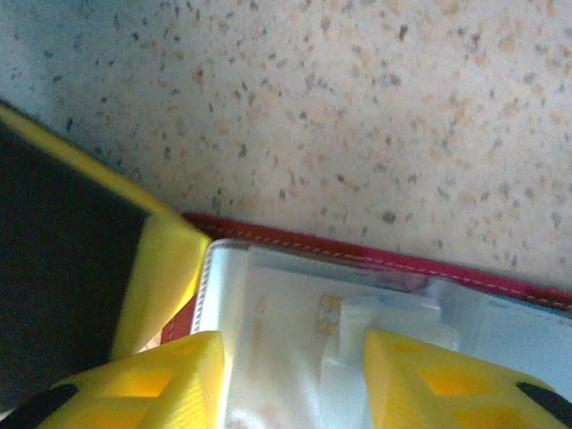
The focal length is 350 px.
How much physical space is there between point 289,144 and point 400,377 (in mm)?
65

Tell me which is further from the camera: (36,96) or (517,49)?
(36,96)

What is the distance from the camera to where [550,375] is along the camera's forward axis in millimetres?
94

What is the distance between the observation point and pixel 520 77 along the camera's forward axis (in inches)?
3.40

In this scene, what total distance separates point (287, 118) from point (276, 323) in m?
0.06

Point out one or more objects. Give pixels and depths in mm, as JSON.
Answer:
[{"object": "pale credit card", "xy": [286, 323], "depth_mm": 103}]

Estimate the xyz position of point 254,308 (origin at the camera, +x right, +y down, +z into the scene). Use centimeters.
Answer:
(-1.0, 2.7, 10.4)

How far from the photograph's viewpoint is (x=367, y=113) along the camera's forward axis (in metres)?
0.10

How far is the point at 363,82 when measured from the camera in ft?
0.31

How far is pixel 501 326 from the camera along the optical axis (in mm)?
95

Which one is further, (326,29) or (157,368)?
(326,29)

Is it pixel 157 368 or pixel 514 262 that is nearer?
pixel 157 368

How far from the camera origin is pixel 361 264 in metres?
0.10

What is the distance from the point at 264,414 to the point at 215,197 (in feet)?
0.23

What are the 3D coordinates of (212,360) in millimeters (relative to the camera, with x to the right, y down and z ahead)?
(-18, 34, 83)

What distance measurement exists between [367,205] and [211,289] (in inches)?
2.06

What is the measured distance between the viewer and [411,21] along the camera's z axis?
0.291 ft

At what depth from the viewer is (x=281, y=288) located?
10.2 centimetres
